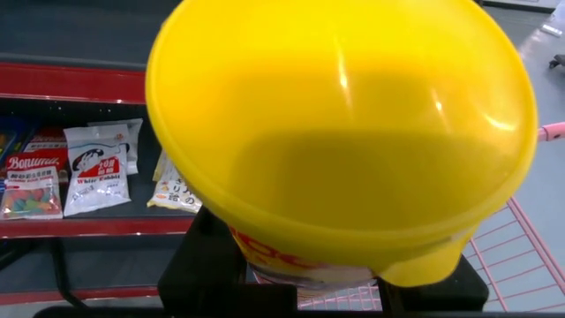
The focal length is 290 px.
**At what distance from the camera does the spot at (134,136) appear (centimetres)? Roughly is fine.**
about 77 centimetres

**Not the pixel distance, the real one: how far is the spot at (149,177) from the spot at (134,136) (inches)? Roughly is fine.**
about 5 inches

